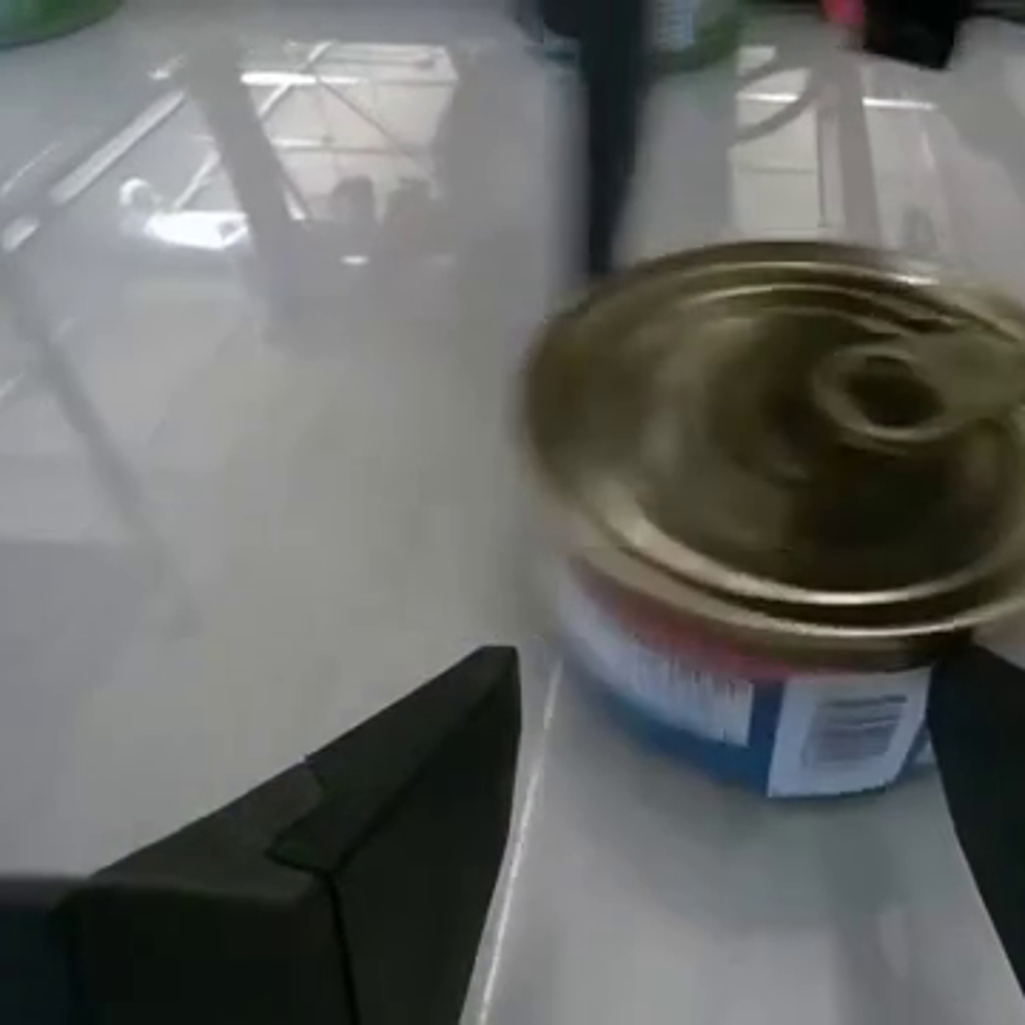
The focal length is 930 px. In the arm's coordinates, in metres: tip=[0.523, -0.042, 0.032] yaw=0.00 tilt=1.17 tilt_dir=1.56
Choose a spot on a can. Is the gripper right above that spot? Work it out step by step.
Can: at (821, 488)
Going straight down, the gripper lands at: (728, 685)
Gap right in the image ≈ 0.012 m
Gap up in the image ≈ 0.021 m
Image right, in the arm's axes = (cos(yaw), sin(yaw)) = (cos(0.00), sin(0.00)) = (1.000, 0.000)
Image up, in the arm's axes = (-sin(yaw), cos(yaw)) = (0.000, 1.000)
Move = gap right * image right + gap up * image up = 0.012 * (1.000, 0.000) + 0.021 * (0.000, 1.000) = (0.012, 0.021) m
Goal = tip + move = (0.523, -0.042) + (0.012, 0.021) = (0.535, -0.021) m
Length of the move = sqrt(0.012^2 + 0.021^2) = 0.024 m
Lined up (within 0.02 m)? 0.024 >= 0.02, so no
